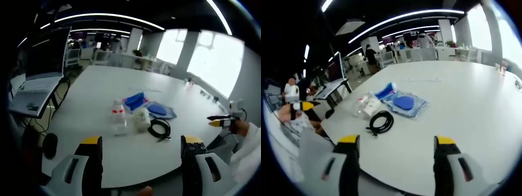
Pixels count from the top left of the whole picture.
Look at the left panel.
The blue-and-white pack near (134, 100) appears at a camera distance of 45.7 cm.
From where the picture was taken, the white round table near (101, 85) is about 58.1 cm away.
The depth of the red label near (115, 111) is 33.8 cm.
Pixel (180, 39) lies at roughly 266.1 cm from the camera.
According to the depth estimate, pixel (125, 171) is 19.7 cm from the camera.
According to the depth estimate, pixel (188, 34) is 220.5 cm from the camera.
